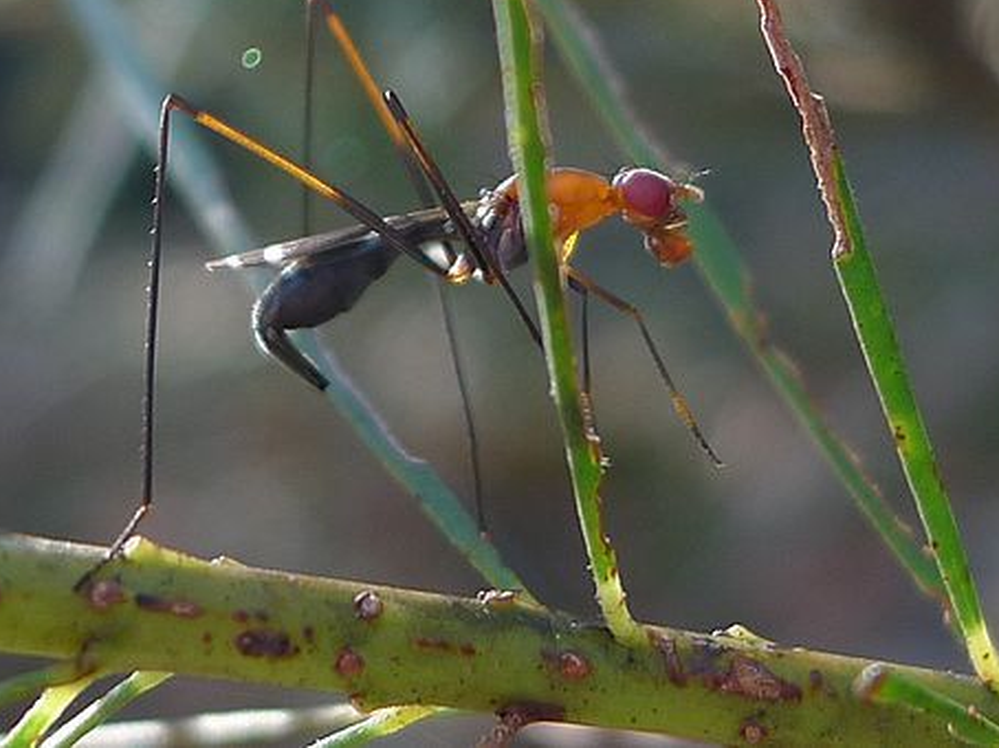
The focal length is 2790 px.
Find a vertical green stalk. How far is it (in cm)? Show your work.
Position in the image: (912, 438)
Edge pixels: (837, 152), (995, 689)
Size in the image = sqrt((995 - 837)**2 + (689 - 152)**2) = 560 px
Real size ~ 1.1 cm
Distance from the camera = focal length * real size / size in the image = 2790 * 1.1 / 560 = 5.5 cm
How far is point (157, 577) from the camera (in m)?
0.055
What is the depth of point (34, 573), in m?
0.054
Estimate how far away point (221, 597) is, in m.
0.055
